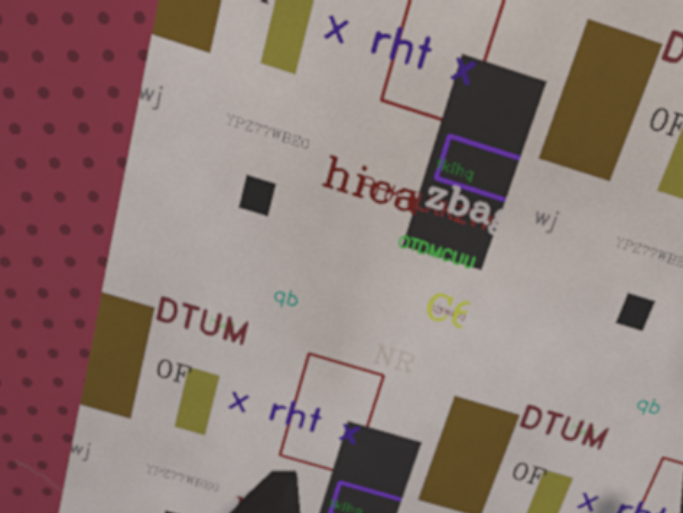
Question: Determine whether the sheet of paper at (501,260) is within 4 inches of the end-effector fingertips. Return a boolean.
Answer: true

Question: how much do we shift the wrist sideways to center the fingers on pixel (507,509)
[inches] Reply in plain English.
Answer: The lateral offset of pixel (507,509) from the gripper fingertips is 0.3 inches to the right.

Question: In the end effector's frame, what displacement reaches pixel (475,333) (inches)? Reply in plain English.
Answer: The gripper-frame move from the fingertips to pixel (475,333) is 0.1 inches to the left, 1.1 inches up and 1.2 inches forward.

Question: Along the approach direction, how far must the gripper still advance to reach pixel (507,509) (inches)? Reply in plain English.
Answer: Counting only the direction the gripper points, pixel (507,509) is ahead of the jaw tips by 1.2 inches.

